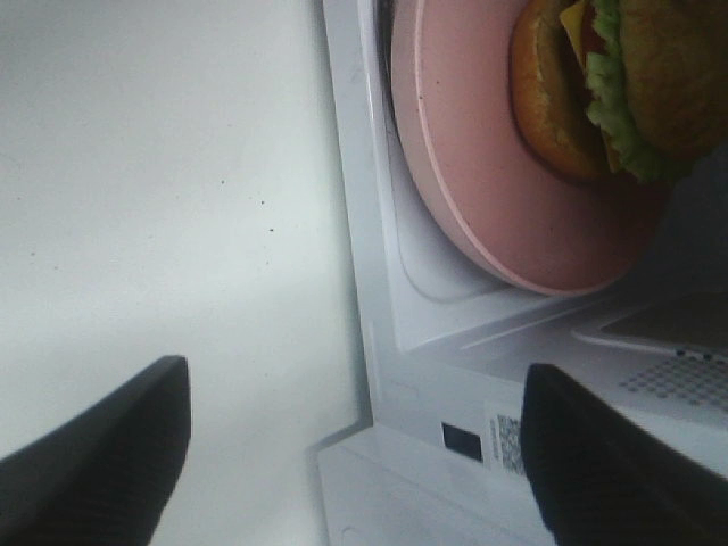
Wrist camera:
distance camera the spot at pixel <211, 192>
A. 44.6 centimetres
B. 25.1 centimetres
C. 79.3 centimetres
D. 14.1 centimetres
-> B. 25.1 centimetres
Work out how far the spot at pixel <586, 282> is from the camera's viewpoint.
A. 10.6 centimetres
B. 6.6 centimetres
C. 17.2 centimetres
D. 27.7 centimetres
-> D. 27.7 centimetres
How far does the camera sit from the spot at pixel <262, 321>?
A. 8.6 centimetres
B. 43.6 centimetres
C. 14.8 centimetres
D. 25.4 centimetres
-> D. 25.4 centimetres
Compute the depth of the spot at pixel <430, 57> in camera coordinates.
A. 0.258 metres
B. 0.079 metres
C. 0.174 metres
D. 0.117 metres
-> A. 0.258 metres
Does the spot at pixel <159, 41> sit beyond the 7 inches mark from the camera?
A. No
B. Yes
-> B. Yes
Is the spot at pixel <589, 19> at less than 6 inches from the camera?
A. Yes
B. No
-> B. No
